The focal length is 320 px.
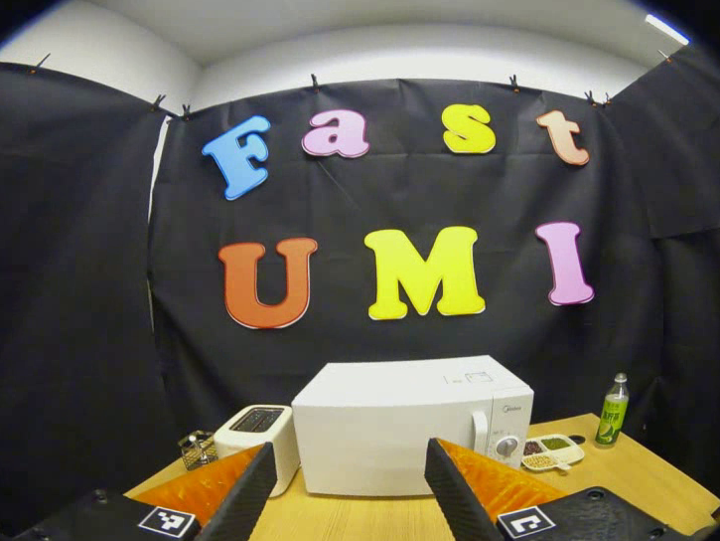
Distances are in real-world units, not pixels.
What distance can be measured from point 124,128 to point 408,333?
1285mm

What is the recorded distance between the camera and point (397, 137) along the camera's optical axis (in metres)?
0.988

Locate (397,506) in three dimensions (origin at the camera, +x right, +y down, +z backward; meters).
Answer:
(0.071, 0.477, -0.419)

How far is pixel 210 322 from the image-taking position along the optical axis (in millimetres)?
916

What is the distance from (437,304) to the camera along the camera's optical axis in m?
0.896

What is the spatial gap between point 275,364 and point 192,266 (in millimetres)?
459

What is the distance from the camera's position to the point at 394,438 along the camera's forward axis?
446 millimetres

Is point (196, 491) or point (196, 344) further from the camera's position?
point (196, 344)

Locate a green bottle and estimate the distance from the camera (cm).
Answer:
(612, 411), 46.6 cm

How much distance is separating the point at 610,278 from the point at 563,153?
528 millimetres

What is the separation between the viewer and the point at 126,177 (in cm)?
84.0

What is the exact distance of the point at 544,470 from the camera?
45.0 centimetres

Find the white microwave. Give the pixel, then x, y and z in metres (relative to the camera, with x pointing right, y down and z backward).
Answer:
[401, 424], at (0.068, 0.274, -0.446)

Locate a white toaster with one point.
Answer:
(256, 434)

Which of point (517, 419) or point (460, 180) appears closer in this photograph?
point (517, 419)

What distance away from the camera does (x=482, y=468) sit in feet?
0.314

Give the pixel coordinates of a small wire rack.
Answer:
[195,449]

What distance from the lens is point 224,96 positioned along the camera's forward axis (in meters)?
1.064

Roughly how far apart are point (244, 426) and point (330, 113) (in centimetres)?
110.3

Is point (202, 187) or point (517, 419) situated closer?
point (517, 419)

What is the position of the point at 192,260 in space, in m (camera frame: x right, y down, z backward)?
(-0.553, -0.054, -0.950)
